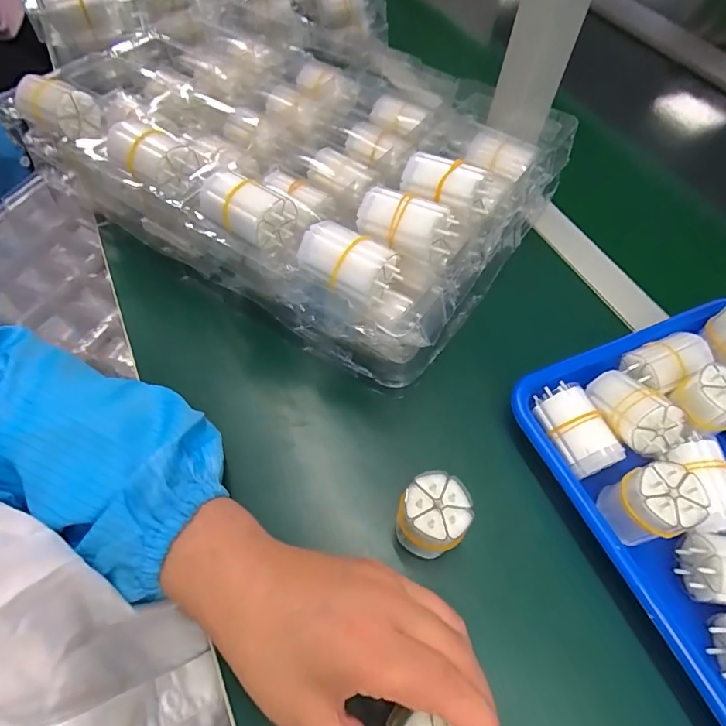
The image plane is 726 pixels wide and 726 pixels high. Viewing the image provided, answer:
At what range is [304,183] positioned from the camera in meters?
0.384

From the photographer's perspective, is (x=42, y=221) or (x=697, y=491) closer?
(x=697, y=491)

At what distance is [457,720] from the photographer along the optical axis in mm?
194

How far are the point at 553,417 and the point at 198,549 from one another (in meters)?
0.240

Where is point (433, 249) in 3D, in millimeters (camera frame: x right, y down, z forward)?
(46, -75, 303)

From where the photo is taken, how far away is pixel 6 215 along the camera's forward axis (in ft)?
2.311

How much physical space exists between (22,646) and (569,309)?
1.749ft

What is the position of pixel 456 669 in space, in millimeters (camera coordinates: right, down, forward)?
(41, 135, 204)

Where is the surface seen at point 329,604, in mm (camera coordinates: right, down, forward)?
(-15, 107, 205)

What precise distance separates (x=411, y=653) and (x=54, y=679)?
15.0 cm

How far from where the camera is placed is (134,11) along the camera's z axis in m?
0.527

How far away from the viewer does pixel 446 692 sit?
7.66 inches

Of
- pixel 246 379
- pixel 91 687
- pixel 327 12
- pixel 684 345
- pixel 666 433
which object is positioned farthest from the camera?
pixel 327 12

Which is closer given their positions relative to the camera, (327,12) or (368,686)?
(368,686)

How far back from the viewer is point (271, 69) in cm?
49.0

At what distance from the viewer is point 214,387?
0.453 metres

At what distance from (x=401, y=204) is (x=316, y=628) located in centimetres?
24.6

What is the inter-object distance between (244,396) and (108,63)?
343 mm

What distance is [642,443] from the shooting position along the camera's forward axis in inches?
11.84

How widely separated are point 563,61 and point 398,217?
25.3 cm

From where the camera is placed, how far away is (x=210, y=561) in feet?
0.756

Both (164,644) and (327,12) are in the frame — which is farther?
(327,12)

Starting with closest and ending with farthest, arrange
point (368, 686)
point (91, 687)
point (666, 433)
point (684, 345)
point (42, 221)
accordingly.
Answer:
point (368, 686), point (91, 687), point (666, 433), point (684, 345), point (42, 221)
